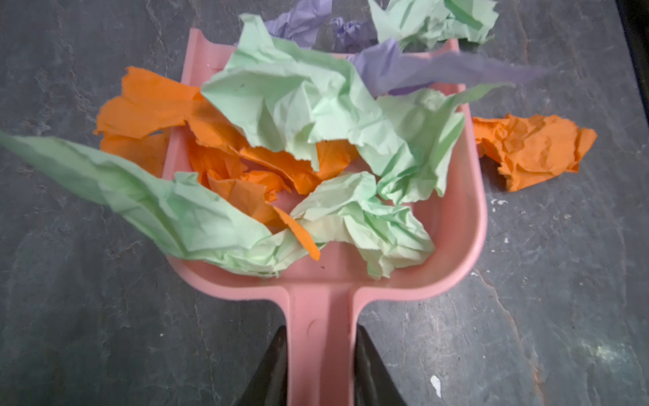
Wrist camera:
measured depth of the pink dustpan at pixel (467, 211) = 10.1 centimetres
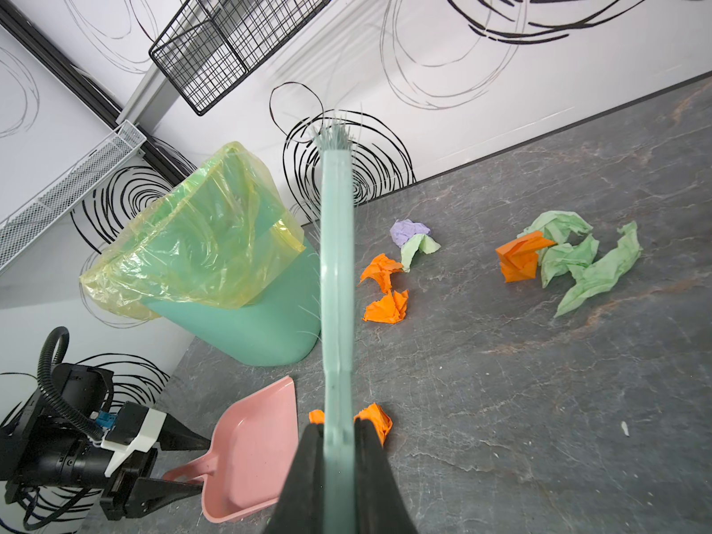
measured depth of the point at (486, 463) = 25.6 centimetres
